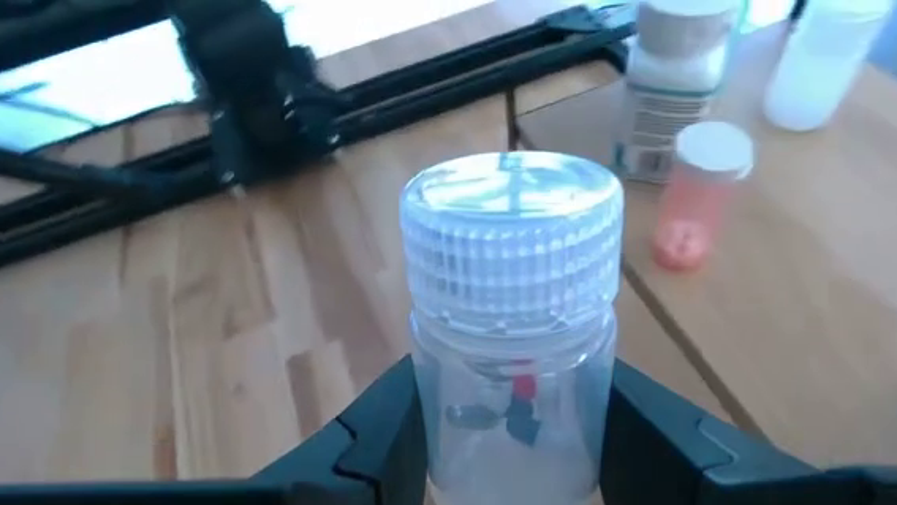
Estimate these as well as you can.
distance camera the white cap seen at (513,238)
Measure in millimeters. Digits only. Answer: 71
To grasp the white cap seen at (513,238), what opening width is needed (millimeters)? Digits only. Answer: 33
